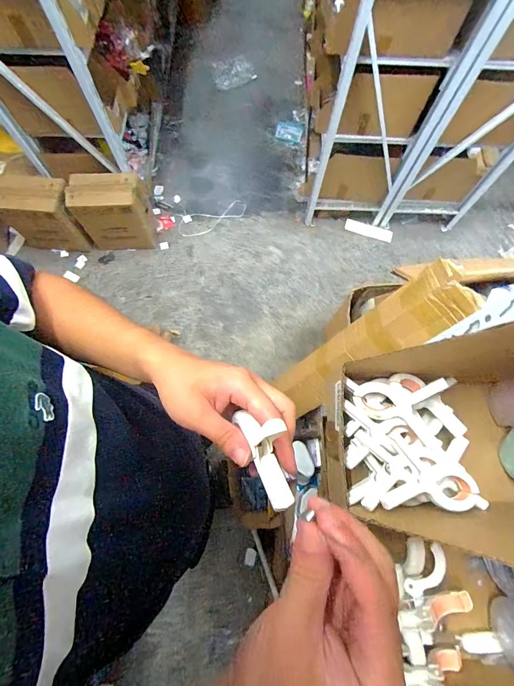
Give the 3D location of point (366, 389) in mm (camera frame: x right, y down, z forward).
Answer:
(124, 53, 368)

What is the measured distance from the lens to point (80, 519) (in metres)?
0.263

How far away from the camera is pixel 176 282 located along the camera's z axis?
1719mm

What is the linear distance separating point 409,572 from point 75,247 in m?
1.940

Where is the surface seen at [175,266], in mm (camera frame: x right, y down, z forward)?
(-440, -412, 1750)

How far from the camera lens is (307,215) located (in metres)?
1.767

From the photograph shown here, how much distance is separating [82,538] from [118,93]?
69.33 inches

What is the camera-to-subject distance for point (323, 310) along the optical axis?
172.2 centimetres

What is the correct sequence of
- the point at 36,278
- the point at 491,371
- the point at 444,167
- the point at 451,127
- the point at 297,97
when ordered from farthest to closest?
the point at 297,97, the point at 444,167, the point at 451,127, the point at 491,371, the point at 36,278

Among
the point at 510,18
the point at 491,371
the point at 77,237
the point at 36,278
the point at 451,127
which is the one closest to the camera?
the point at 36,278

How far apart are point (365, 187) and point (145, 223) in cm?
110.6

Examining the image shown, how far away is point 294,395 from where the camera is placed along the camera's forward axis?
1.153m

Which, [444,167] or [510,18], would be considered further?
[444,167]

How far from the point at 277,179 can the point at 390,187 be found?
693mm

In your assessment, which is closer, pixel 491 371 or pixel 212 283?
pixel 491 371

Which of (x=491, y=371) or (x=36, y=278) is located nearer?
(x=36, y=278)

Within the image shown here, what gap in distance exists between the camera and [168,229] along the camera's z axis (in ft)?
5.868

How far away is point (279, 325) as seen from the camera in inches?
66.68

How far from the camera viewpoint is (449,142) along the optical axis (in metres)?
1.355

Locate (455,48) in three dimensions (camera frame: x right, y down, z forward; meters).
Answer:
(0.646, -0.959, 1.056)

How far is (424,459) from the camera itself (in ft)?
1.090

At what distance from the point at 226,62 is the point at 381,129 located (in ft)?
4.967

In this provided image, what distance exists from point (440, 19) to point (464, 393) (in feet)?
3.925
